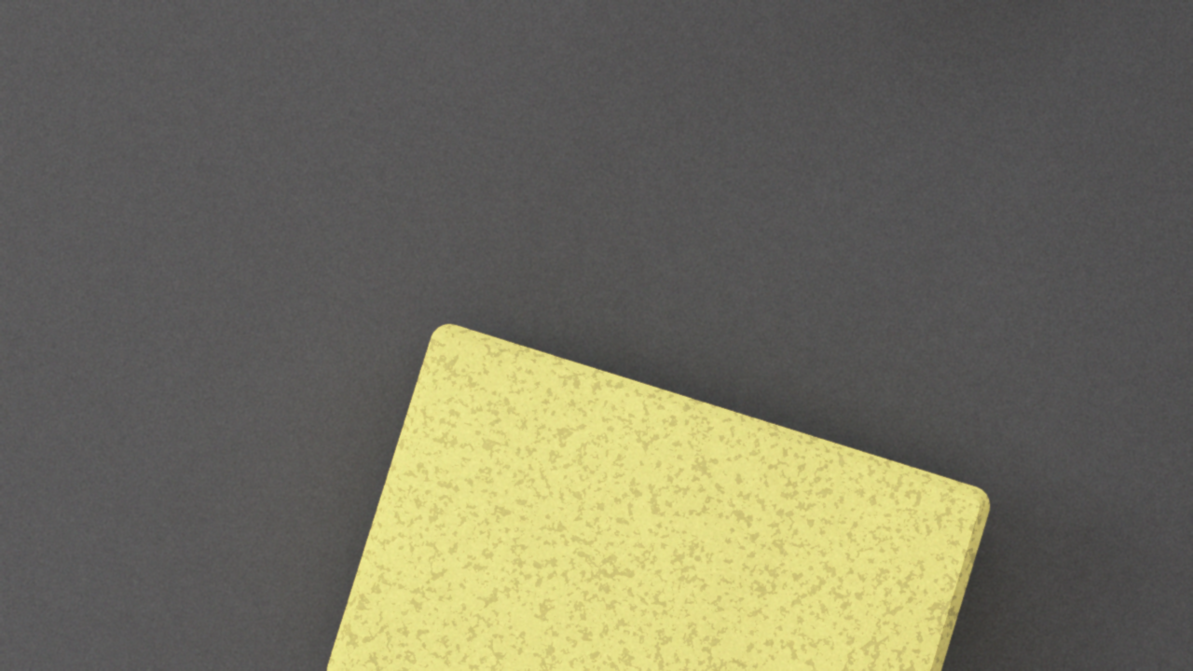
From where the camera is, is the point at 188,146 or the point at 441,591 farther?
the point at 188,146

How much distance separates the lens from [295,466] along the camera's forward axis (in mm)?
437

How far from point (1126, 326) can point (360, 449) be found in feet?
0.451

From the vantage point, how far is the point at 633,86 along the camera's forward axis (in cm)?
44.1

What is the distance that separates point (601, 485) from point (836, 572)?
4.2 cm

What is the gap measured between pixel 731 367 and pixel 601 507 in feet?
0.140

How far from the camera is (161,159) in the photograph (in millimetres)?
440

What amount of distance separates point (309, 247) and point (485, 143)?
0.036 metres

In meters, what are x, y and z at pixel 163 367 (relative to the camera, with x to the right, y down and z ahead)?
(-0.077, 0.006, 0.438)

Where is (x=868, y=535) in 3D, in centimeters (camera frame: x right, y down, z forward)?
(4.5, 3.3, 41.1)

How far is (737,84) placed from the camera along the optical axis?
441 mm

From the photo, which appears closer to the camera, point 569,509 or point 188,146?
point 569,509

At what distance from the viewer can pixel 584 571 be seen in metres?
0.410

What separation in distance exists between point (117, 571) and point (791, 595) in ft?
0.392

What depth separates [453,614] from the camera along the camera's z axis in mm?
410

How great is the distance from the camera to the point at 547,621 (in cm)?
41.0

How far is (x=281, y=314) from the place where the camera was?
0.439 metres

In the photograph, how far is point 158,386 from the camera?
43.8 cm

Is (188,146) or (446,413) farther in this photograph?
(188,146)

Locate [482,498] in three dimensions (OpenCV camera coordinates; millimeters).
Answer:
(-19, 27, 411)

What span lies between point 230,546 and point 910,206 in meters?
0.134
